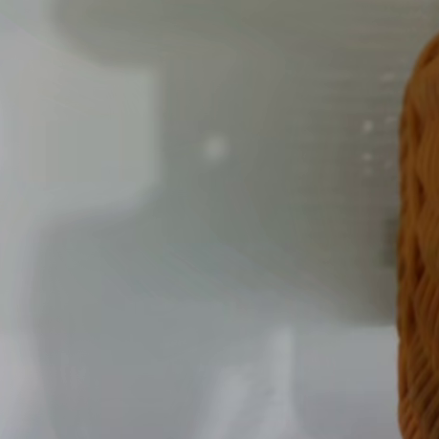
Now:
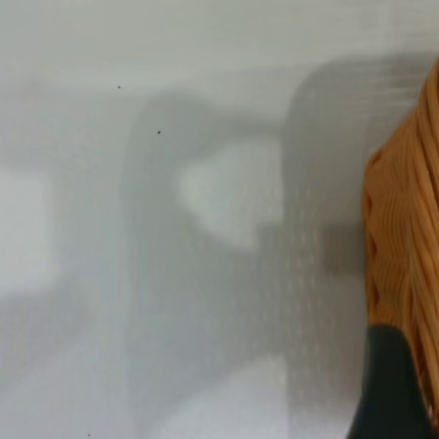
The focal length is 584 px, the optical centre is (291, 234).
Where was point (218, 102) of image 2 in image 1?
out of view
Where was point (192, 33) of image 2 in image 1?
out of view
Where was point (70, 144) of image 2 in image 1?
out of view
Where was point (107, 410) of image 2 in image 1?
[205, 247]
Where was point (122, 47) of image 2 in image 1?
out of view
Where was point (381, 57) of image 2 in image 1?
out of view
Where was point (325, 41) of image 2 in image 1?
out of view
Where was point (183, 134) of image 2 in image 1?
out of view
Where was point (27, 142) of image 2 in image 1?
out of view
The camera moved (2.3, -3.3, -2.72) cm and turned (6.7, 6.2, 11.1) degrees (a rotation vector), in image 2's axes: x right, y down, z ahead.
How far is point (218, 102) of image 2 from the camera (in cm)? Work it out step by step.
In image 1: out of view, so can't triangulate
Depth by eye ≈ 24.3 cm
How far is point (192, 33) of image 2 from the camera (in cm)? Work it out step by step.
In image 1: out of view, so can't triangulate
Depth by eye ≈ 23.8 cm
